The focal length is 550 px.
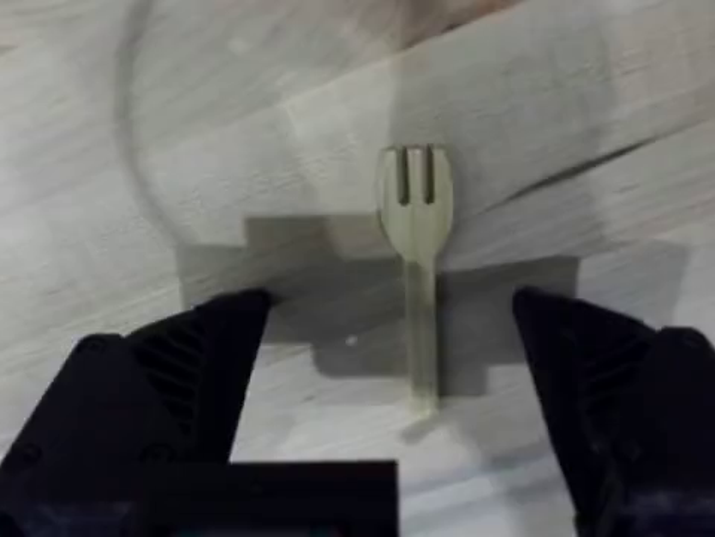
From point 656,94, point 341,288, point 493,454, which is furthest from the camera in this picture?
point 493,454

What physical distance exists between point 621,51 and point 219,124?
0.13 meters

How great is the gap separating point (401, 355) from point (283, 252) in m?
0.06

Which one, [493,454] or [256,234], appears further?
[493,454]

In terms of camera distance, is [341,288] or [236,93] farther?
[341,288]

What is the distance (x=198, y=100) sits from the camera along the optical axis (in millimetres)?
179

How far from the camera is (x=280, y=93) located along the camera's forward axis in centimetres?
17.6

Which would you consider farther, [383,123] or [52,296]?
[52,296]

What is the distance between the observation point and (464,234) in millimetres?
193

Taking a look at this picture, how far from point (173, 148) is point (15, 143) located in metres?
0.05

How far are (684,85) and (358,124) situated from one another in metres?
0.11

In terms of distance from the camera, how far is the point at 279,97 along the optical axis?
17.7 centimetres

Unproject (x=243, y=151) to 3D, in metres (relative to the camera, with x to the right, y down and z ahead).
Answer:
(-0.038, -0.039, 0.185)

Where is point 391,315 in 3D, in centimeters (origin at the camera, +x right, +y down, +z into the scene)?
(1.3, 1.8, 20.8)

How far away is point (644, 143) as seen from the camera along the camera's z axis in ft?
0.58

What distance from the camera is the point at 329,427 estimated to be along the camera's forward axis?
0.23m

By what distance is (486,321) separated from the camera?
0.21 meters

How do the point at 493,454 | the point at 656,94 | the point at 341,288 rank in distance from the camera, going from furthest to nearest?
the point at 493,454 > the point at 341,288 > the point at 656,94

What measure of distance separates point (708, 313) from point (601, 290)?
0.145 ft

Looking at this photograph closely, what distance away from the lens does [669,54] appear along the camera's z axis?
16.5cm

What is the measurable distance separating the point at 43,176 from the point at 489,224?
155 mm

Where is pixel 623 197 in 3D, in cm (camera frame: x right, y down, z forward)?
(9.3, -2.5, 18.5)

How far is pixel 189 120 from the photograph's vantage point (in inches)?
7.15
